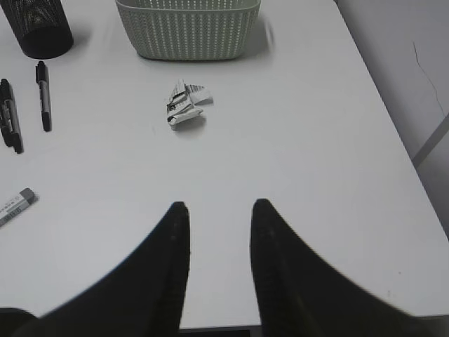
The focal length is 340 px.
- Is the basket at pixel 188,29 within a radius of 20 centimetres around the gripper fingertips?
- no
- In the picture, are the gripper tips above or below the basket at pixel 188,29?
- below
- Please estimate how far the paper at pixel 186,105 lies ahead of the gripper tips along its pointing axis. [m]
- 0.321 metres
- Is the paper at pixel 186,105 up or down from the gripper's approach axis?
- down
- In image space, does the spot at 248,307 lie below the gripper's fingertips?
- yes
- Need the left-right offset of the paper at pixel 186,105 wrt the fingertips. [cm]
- 4.0 centimetres to the left
